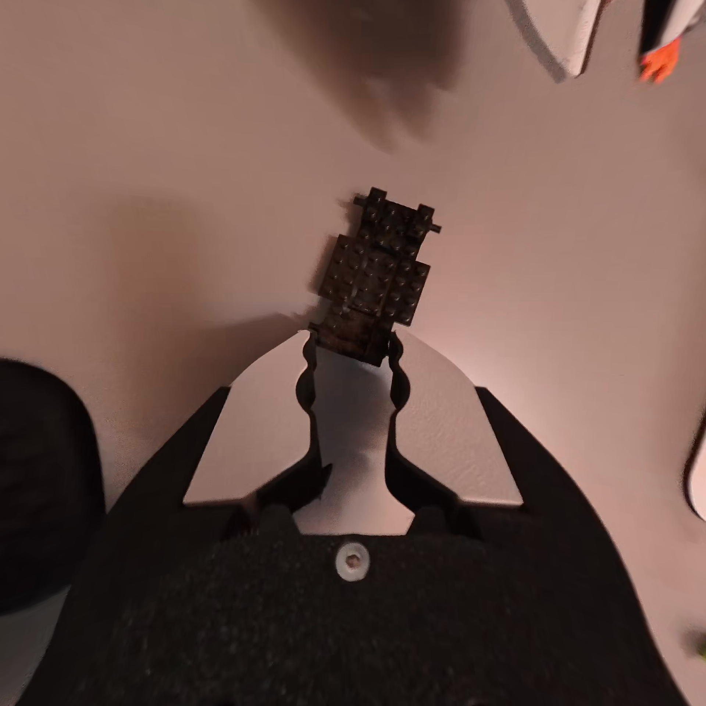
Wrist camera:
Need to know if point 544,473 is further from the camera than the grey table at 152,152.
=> No.
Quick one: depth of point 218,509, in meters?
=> ~0.061 m.
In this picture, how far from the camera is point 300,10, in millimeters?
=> ~149 mm.
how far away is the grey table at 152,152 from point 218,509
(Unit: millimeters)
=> ~175 mm.
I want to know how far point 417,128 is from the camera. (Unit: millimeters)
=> ~155 mm.
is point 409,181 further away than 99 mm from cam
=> Yes.
